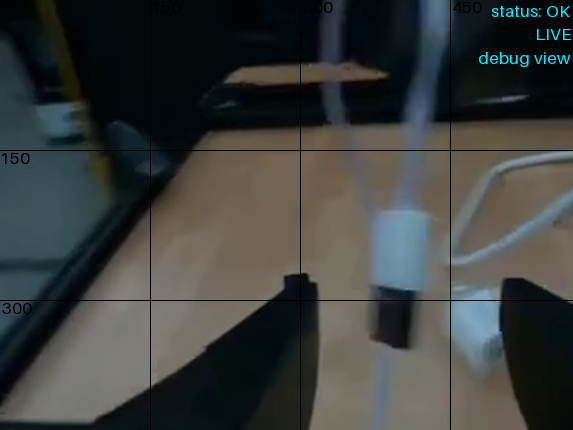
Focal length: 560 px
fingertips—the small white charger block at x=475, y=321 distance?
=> 8.2 inches
